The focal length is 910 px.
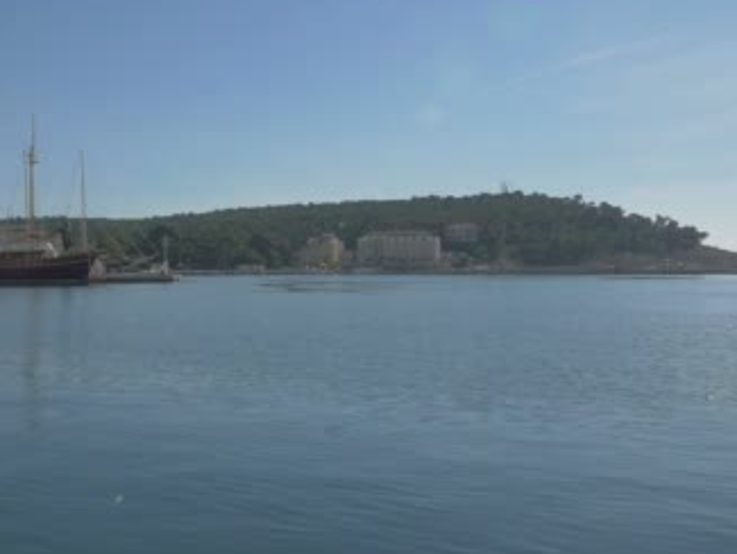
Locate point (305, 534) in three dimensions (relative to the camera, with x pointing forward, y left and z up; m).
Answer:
(11.09, 0.79, -3.16)

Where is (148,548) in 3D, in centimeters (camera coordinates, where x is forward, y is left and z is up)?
(1039, 257, -316)

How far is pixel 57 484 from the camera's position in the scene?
519 inches

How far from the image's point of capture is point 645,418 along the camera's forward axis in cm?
2021

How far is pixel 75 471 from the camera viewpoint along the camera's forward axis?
1407 centimetres

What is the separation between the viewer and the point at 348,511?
12.1 meters

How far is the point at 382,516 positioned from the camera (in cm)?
1197

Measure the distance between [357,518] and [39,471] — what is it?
18.0 feet

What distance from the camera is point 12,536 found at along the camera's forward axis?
10656 millimetres

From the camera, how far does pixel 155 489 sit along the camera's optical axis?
13.1 m

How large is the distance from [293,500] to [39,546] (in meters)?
3.61

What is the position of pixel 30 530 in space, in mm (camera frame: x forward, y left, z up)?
(10931, 4177, -3124)

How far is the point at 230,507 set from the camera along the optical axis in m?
12.2

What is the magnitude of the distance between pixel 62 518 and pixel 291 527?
117 inches

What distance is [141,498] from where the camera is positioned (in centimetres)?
1257
